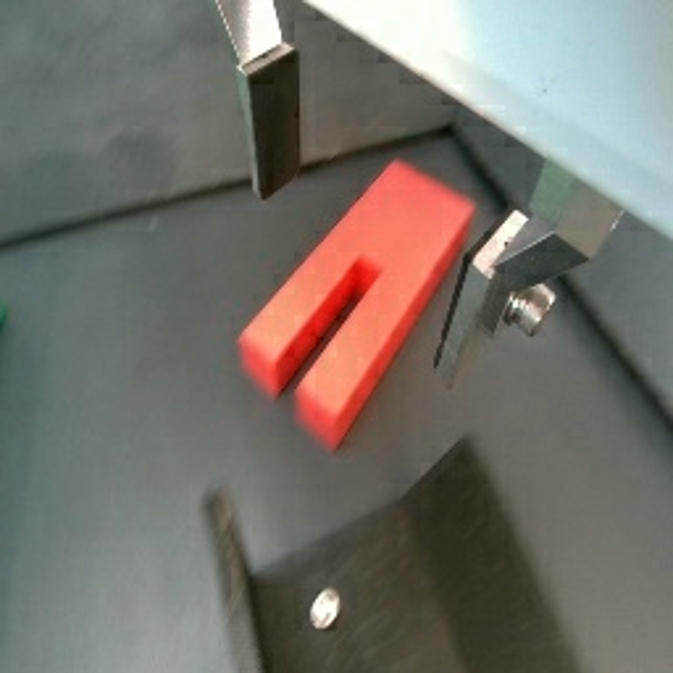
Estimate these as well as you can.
between the surface at (377, 605) and the surface at (542, 516) which is further from camera
The surface at (542, 516).

Let me know the depth of the surface at (64, 390).
About 8.9 inches.

Need the closer of the surface at (69, 492) and the surface at (298, 111) to the camera.
The surface at (298, 111).

Find the depth of the surface at (161, 498).
About 7.8 inches.

Taking depth into account, what's the distance between the surface at (64, 390) and the surface at (48, 366)?
About 0.7 inches.

Give me the range from the camera to the surface at (48, 366).
About 9.2 inches.

